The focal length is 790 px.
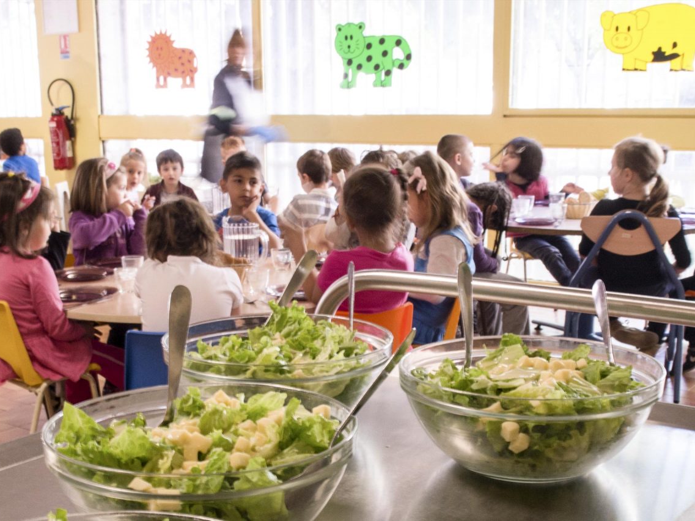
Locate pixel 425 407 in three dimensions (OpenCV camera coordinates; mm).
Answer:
(85, 162, 865)

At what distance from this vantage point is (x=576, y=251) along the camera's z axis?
5.11 meters

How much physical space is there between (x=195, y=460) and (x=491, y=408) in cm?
31

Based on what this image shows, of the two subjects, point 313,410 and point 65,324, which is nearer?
point 313,410

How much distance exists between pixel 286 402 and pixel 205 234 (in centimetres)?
206

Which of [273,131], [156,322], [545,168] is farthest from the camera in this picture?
[273,131]

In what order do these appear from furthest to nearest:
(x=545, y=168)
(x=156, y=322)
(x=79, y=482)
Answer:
(x=545, y=168) > (x=156, y=322) > (x=79, y=482)

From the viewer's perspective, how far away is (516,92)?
20.2 ft

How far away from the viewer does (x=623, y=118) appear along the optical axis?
570 cm

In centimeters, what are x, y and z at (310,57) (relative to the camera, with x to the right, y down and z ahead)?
(-33, -181, 700)

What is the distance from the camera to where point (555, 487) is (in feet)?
2.74

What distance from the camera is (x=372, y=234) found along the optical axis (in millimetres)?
2975

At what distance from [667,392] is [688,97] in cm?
252

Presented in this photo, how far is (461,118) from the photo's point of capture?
6346mm

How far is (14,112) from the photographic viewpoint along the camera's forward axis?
8971mm

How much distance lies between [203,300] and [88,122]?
6466 millimetres

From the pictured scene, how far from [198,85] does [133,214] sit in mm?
3553

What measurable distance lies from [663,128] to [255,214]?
3180 mm

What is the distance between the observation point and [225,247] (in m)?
3.42

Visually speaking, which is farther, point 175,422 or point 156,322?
point 156,322

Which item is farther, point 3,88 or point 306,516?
point 3,88

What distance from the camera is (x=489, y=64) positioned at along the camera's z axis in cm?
621

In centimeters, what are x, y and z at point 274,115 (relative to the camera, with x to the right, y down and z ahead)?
(-68, -135, 731)
